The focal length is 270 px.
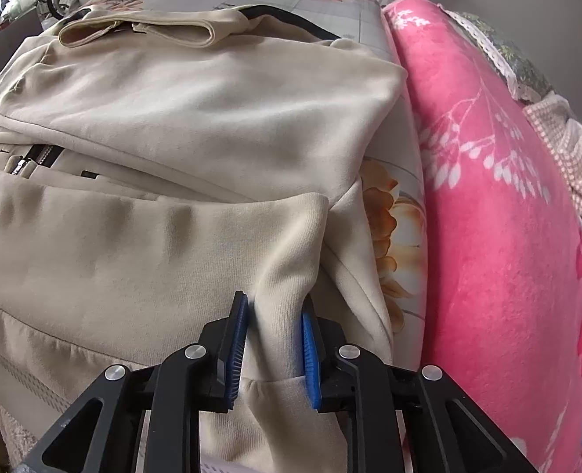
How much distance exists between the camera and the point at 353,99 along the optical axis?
0.167 meters

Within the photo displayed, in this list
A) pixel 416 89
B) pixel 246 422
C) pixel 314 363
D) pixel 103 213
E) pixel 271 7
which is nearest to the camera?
pixel 314 363

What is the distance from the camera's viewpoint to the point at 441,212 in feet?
0.629

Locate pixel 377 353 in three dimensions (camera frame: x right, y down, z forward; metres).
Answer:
(0.039, 0.052, 0.108)

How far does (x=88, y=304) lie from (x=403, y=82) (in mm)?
281

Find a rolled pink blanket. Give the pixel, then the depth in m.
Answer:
[488, 210], 0.167 m

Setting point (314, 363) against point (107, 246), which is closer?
point (314, 363)

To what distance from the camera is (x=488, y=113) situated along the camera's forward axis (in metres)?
0.219

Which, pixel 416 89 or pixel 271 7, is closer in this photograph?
pixel 271 7

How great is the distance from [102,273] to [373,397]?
133mm

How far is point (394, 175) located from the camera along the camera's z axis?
16.8cm

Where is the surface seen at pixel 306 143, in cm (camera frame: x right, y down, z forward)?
(0.9, -5.2, 14.4)

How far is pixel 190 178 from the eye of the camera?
0.133 metres

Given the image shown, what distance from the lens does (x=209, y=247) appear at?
0.127 meters

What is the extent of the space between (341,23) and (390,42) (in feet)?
0.238

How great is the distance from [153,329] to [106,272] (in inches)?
1.57

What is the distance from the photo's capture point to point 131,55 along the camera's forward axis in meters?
0.178

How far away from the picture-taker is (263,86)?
16.1cm
